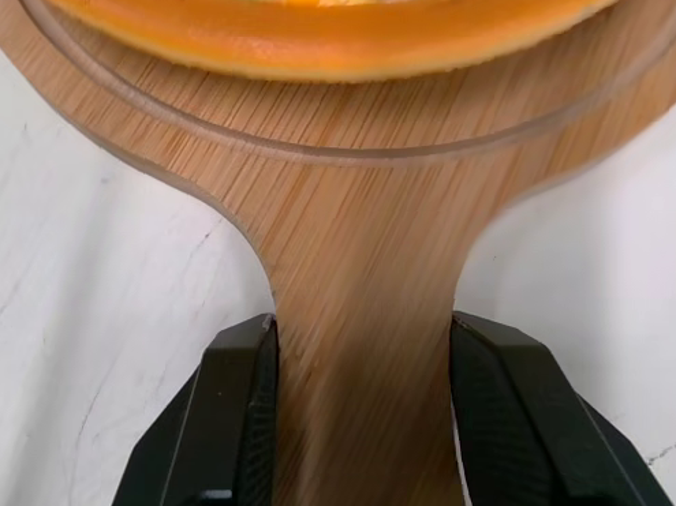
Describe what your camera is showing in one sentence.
Two black gripper fingers are on either side of the handle of a round wooden board, which has something orange with a curved edge on it and rests on a white marbled surface.
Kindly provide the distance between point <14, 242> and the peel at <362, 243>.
0.074 meters
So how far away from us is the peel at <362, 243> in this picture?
0.098 meters
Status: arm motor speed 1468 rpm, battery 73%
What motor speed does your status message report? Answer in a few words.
1468 rpm
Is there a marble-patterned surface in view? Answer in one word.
Yes
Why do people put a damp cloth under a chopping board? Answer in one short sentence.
It keeps the board from sliding around while they cut.
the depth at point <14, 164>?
0.117 meters
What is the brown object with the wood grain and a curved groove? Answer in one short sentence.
It is a wooden serving board with a handle.
